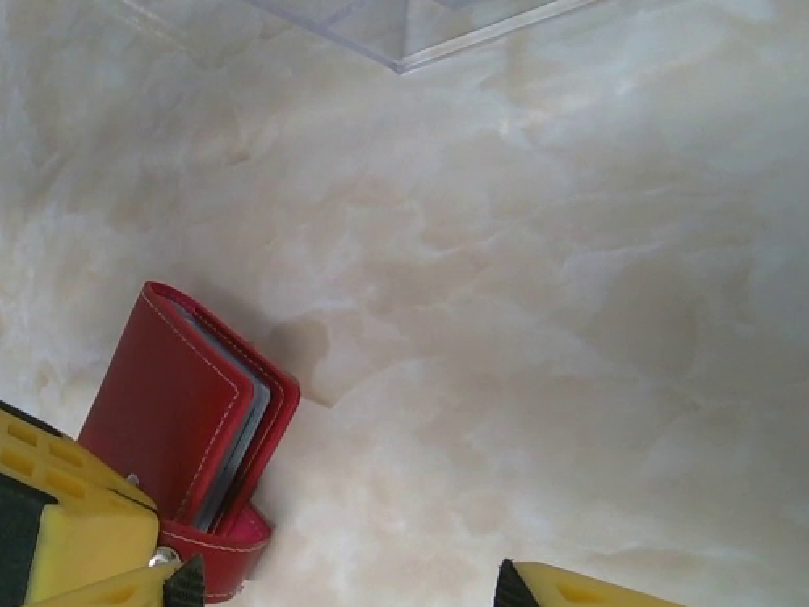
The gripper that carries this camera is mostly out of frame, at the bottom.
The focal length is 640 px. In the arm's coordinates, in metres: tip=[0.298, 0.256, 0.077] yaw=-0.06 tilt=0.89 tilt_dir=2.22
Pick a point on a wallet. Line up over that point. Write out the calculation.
Wallet: at (191, 412)
Spot straight below the gripper: (530, 548)
Gap right in the image ~ -0.087 m
Gap up in the image ~ 0.034 m
Image right, in the arm's axes = (cos(yaw), sin(yaw)) = (cos(-0.06), sin(-0.06)) = (0.998, -0.060)
Image up, in the arm's axes = (-sin(yaw), cos(yaw)) = (0.060, 0.998)
Move = gap right * image right + gap up * image up = -0.087 * (0.998, -0.060) + 0.034 * (0.060, 0.998) = (-0.085, 0.039) m
Target = tip + move = (0.298, 0.256) + (-0.085, 0.039) = (0.213, 0.295) m
Length of the move = sqrt((-0.085)**2 + 0.039**2) = 0.094 m
Already lined up (within 0.02 m)? 0.094 >= 0.02, so no
